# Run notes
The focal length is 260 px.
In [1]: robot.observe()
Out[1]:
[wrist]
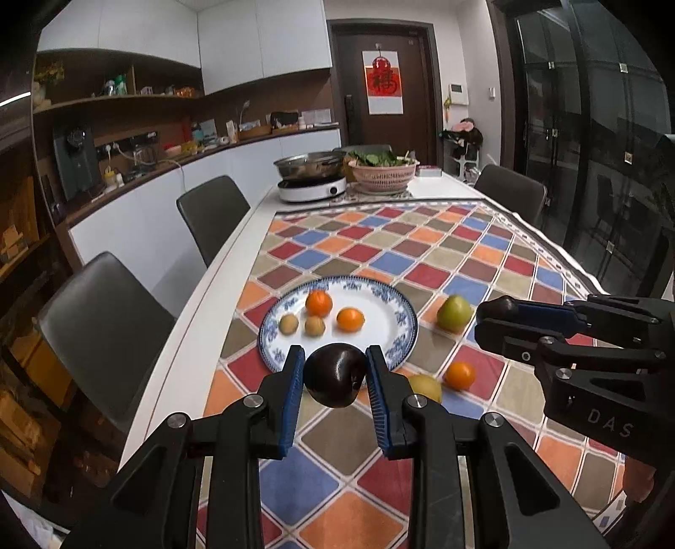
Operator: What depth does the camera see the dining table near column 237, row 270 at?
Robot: 53.1 cm
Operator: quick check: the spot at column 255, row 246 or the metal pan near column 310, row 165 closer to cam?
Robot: the spot at column 255, row 246
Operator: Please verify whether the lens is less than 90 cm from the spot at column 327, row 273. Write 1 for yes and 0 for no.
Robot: 1
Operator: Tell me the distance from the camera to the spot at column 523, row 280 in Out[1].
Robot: 39.6 cm
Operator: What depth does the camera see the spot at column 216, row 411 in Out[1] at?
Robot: 26.4 cm
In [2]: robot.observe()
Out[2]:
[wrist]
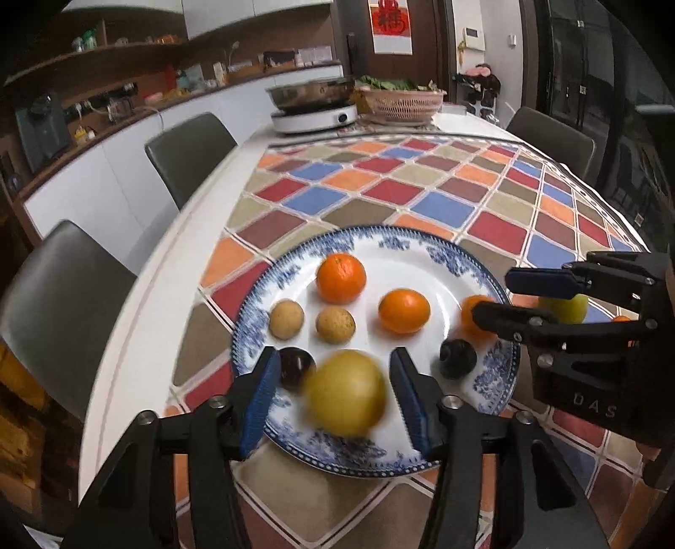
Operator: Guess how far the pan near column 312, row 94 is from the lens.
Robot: 52.2 cm
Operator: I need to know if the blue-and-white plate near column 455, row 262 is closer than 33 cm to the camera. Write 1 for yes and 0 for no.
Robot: 1
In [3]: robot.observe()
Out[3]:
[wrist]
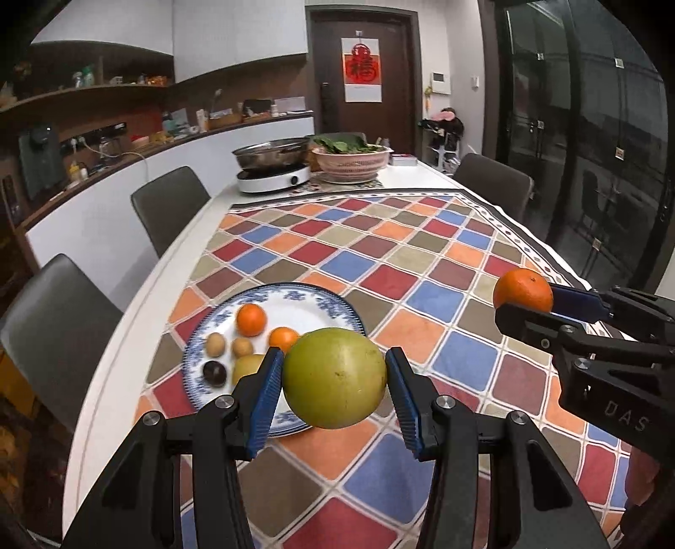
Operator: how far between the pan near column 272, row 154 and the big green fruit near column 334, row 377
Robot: 73.3 cm
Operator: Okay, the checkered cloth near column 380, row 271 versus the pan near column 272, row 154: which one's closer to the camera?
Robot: the checkered cloth
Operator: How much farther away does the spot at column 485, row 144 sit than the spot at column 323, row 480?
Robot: 129.2 cm
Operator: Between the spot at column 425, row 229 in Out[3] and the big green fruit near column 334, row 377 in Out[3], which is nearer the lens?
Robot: the big green fruit near column 334, row 377 in Out[3]
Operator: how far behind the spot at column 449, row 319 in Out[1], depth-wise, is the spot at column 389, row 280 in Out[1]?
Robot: 13.0 cm
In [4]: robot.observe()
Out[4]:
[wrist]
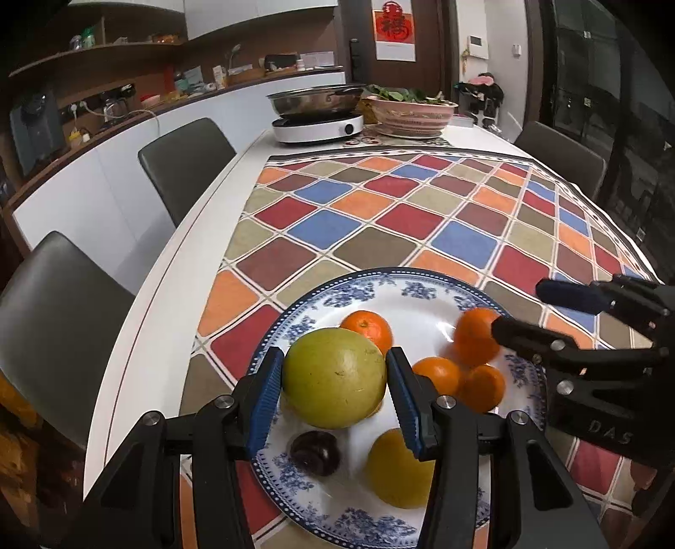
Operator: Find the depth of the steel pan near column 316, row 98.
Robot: 48.7 cm
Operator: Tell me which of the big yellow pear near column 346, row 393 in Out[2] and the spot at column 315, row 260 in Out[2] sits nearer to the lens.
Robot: the big yellow pear near column 346, row 393 in Out[2]
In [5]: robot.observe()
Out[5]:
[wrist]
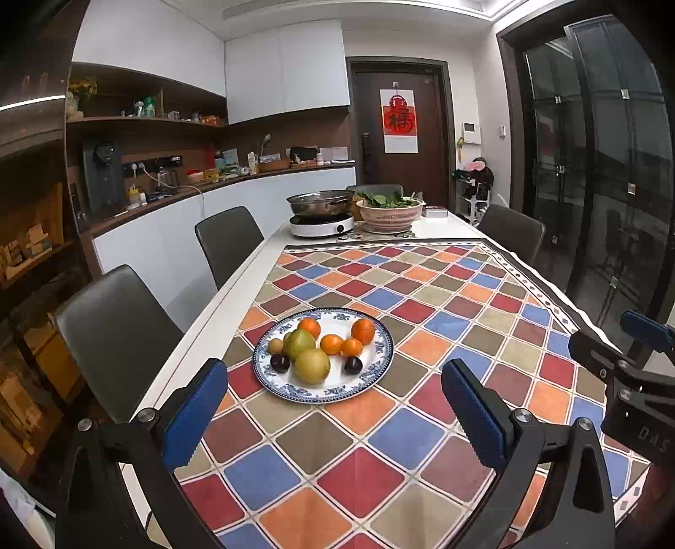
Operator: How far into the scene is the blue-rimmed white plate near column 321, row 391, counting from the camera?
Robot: 32.0 cm
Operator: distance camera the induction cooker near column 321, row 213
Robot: 90.3 cm
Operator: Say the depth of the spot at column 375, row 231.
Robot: 92.7 cm
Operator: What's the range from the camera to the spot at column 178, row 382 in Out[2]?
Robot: 17.4 cm
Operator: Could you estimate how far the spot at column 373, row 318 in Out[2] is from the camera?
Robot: 19.5 cm
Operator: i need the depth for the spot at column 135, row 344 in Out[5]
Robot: 61.7 cm
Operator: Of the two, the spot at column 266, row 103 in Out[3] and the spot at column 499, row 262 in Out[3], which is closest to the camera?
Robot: the spot at column 499, row 262 in Out[3]
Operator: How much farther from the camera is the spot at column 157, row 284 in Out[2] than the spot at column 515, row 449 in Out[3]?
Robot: 21.1 cm
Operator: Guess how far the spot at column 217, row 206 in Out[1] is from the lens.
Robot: 88.4 cm
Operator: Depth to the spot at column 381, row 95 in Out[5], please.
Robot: 195.5 cm
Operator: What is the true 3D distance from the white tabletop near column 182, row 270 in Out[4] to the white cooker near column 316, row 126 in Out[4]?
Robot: 45.5 cm
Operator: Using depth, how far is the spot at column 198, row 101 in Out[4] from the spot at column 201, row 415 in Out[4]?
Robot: 167.3 cm
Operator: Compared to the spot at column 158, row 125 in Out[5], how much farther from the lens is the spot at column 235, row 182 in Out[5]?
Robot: 60.2 cm
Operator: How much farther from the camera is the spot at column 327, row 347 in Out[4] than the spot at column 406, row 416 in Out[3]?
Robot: 2.8 cm
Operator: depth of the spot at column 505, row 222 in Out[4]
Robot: 29.4 cm
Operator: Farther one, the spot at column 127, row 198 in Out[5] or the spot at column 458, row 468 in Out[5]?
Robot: the spot at column 127, row 198 in Out[5]
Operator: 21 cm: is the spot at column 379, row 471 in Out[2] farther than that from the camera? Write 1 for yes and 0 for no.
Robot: 0
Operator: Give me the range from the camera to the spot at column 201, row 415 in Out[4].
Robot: 6.9 cm
